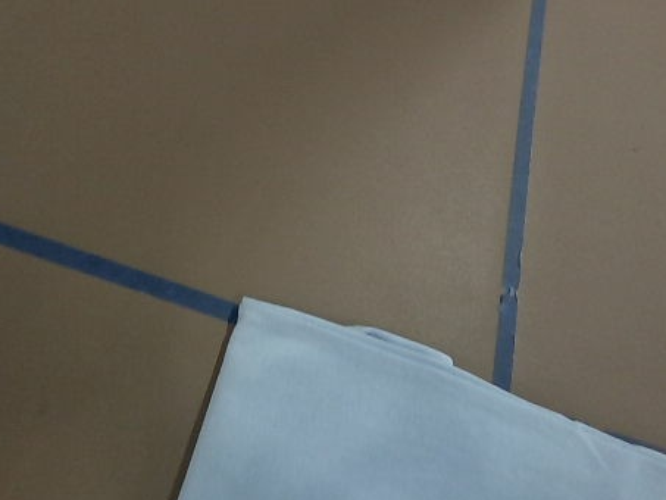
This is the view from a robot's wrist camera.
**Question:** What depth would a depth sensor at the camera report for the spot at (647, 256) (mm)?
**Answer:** 407

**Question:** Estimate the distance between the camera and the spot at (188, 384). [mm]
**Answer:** 294

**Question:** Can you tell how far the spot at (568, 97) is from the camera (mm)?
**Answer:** 445

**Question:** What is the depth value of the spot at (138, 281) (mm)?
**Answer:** 307

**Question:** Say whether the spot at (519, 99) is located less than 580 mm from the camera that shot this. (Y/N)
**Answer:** Y

